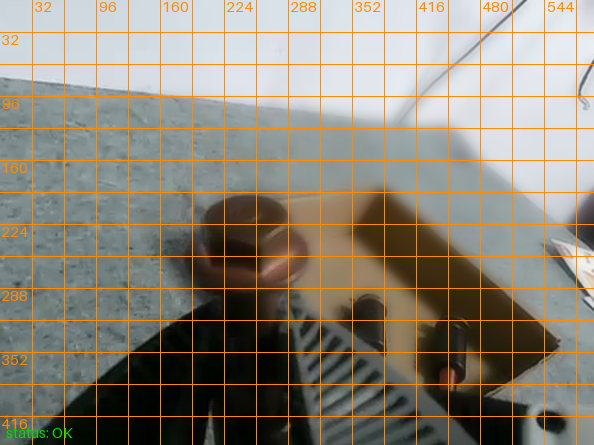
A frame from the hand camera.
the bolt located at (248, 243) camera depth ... 3.8 inches.
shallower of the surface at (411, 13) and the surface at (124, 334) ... The surface at (124, 334).
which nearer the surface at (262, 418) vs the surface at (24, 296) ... The surface at (262, 418).
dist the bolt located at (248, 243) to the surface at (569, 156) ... 36.8 inches.
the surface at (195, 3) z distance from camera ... 18.2 inches.
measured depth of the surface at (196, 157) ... 17.9 inches.
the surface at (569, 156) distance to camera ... 36.8 inches.
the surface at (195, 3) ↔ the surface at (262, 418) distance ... 15.9 inches.
